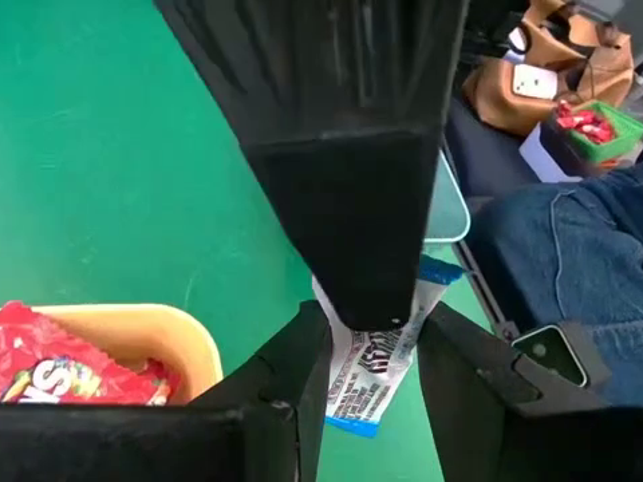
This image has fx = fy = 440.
3D dist the point at (139, 347) to the point at (89, 382):
0.03 m
depth of the point at (101, 169):
0.29 m
the point at (552, 89) depth from viewpoint:
1.08 m
the point at (89, 382) distance from lens:
0.18 m
